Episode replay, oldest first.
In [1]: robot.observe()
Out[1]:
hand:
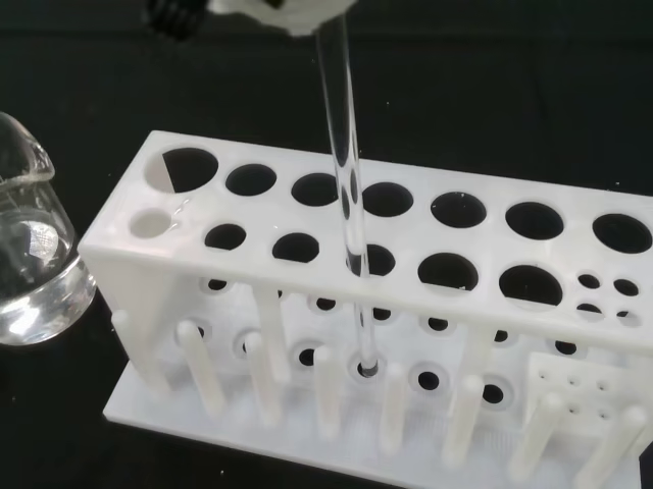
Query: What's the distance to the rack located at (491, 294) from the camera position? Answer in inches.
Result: Estimated at 8.4 inches.
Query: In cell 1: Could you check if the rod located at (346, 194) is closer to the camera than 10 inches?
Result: yep
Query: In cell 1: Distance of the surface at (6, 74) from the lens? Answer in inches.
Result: Close to 18.1 inches.
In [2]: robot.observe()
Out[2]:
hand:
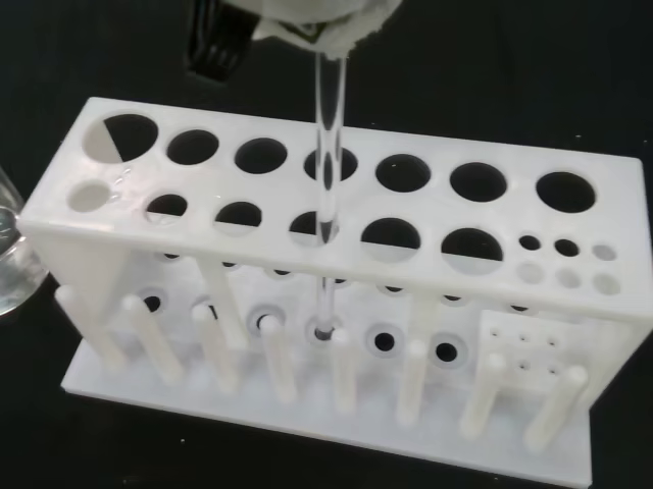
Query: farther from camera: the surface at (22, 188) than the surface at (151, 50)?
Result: nope
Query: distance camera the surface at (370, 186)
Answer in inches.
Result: I'd say 9.2 inches.
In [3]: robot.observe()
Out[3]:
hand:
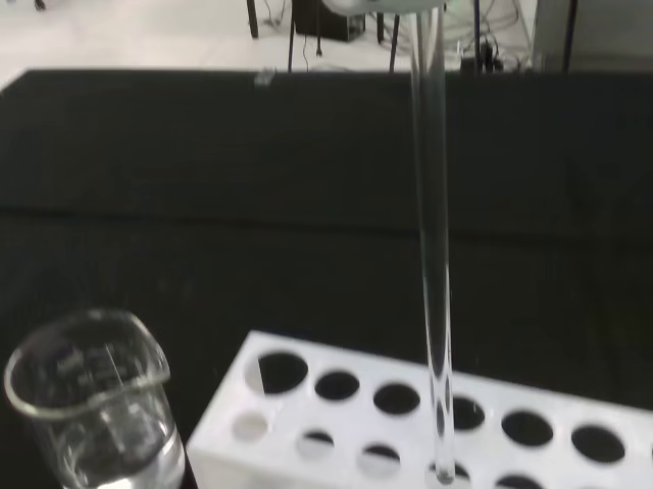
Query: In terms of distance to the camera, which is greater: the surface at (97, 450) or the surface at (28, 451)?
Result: I'd go with the surface at (28, 451).
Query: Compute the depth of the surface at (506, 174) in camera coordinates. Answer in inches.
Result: The surface at (506, 174) sits about 23.0 inches away.
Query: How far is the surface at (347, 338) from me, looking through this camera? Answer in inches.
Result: Approximately 17.1 inches.
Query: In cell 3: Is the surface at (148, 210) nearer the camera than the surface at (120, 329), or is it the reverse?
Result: The closer one is the surface at (120, 329).
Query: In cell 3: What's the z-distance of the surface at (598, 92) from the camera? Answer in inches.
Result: Looks like 27.8 inches.
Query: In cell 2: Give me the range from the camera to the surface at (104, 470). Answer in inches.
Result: It's 10.5 inches away.
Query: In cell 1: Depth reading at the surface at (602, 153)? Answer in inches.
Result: I'd say 15.2 inches.
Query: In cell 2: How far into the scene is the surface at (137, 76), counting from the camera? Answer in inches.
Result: It's roughly 16.2 inches from the lens.
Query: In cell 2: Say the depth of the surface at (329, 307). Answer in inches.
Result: It's about 10.8 inches away.
